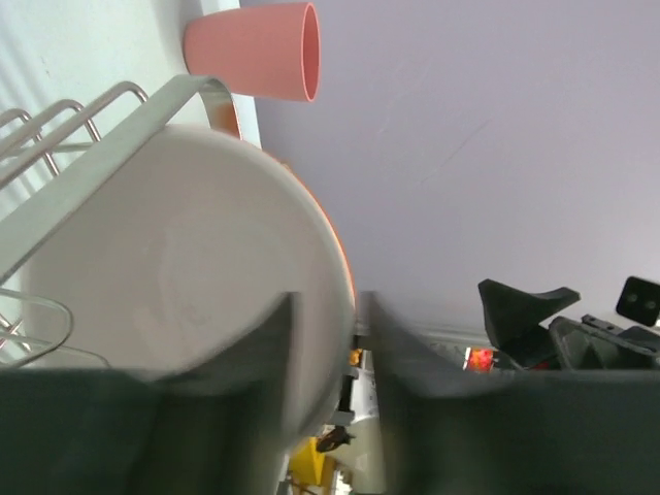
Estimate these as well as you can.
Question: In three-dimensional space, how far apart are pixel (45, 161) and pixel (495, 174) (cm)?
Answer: Approximately 54.6 centimetres.

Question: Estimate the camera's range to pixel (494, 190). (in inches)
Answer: The depth is 23.8 inches.

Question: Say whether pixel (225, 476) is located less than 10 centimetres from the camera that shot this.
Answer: yes

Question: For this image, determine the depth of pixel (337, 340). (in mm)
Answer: It's roughly 135 millimetres from the lens.

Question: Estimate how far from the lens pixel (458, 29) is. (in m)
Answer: I'd say 0.484 metres.

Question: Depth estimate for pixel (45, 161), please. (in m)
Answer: About 0.203 metres from the camera.

